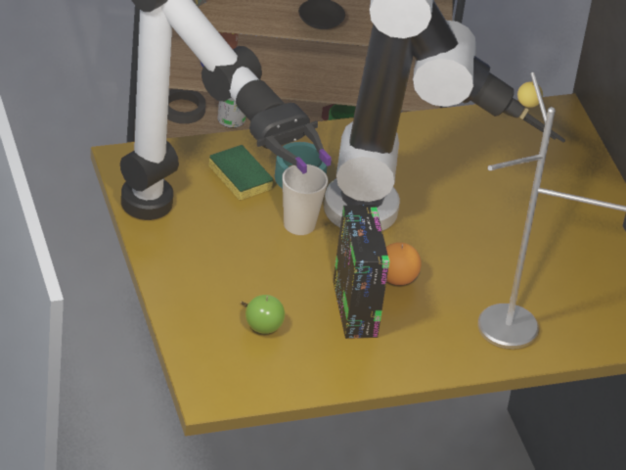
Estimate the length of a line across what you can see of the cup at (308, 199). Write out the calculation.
Physical span ≈ 6.9 cm
Edges: (284, 199), (322, 199)
Span in the image = 322 - 284 = 38 px
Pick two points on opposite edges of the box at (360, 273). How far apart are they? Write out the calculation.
Physical span ≈ 23.5 cm
Edges: (352, 338), (370, 205)
Span in the image = √((370 - 352)² + (338 - 205)²) = 134 px
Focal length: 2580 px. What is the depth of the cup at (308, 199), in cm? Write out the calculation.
Distance = focal length · physical span / span in the image = 2580 · 6.9 / 38 = 468.5 cm
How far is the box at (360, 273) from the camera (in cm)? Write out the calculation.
Distance = focal length · physical span / span in the image = 2580 · 23.5 / 134 = 452.5 cm
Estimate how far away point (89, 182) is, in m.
6.160
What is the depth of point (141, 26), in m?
4.463
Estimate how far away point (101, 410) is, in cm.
560.1
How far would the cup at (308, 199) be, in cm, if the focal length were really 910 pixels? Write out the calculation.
Distance = focal length · physical span / span in the image = 910 · 6.9 / 38 = 165.2 cm
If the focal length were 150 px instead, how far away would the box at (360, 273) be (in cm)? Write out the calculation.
Distance = focal length · physical span / span in the image = 150 · 23.5 / 134 = 26.3 cm
